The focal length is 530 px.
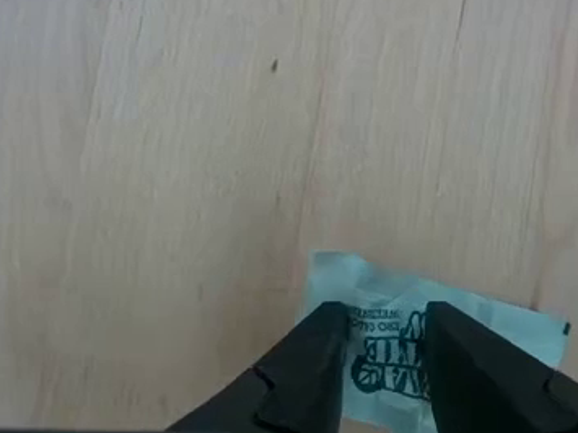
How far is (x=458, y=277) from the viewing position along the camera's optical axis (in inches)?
3.86

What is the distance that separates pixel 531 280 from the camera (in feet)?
0.321

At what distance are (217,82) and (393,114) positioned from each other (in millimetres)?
33

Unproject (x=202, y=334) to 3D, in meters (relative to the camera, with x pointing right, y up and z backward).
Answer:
(-0.016, -0.022, -0.098)

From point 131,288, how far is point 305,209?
3.5cm

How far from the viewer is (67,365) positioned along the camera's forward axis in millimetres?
99

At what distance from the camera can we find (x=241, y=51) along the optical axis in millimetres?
99

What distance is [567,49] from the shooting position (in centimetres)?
9.9

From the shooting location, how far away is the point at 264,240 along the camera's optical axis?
0.099m

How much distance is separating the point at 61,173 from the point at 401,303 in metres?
0.068

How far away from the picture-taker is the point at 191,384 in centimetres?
9.8

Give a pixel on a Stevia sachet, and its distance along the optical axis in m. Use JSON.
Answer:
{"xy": [386, 354], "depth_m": 0.099}

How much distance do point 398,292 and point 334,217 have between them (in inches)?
0.73

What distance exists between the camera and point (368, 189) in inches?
3.88

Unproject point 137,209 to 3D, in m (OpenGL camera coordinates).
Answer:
(-0.028, 0.001, -0.099)
